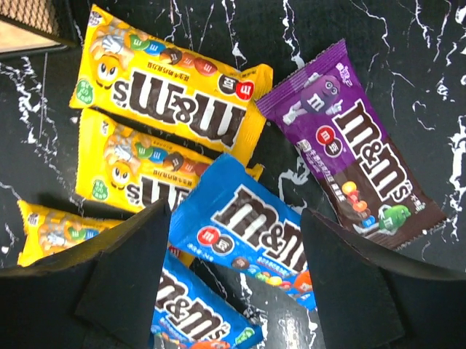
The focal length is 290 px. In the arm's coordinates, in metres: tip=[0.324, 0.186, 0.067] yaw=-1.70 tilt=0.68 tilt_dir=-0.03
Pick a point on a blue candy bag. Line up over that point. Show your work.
Blue candy bag: pixel (231, 223)
Going straight down, the gripper lands at: (234, 208)
Gap right in the picture ≈ -0.003 m
Gap up in the picture ≈ -0.010 m
Picture right, in the arm's axes = (cos(yaw), sin(yaw)) = (cos(-1.70), sin(-1.70)) = (-0.129, -0.992)
Picture up, in the arm's axes = (-sin(yaw), cos(yaw)) = (0.992, -0.129)
Move = gap right × picture right + gap up × picture up = -0.003 × (-0.129, -0.992) + (-0.010) × (0.992, -0.129) = (-0.010, 0.004) m
Goal = tip + move = (0.324, 0.186) + (-0.010, 0.004) = (0.314, 0.190) m
Distance to move = √((-0.010)² + 0.004²) = 0.011 m
Already lined up (within 0.02 m)? 0.011 < 0.02, so yes
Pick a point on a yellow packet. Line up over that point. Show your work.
Yellow packet: pixel (135, 75)
Going straight down, the gripper lands at: (234, 208)
Gap right in the picture ≈ -0.060 m
Gap up in the picture ≈ 0.076 m
Picture right, in the arm's axes = (cos(yaw), sin(yaw)) = (cos(-1.70), sin(-1.70)) = (-0.129, -0.992)
Picture up, in the arm's axes = (-sin(yaw), cos(yaw)) = (0.992, -0.129)
Move = gap right × picture right + gap up × picture up = -0.060 × (-0.129, -0.992) + 0.076 × (0.992, -0.129) = (0.083, 0.050) m
Goal = tip + move = (0.324, 0.186) + (0.083, 0.050) = (0.407, 0.236) m
Distance to move = √(0.083² + 0.050²) = 0.097 m
Already lined up (within 0.02 m)? 0.097 ≥ 0.02, so no
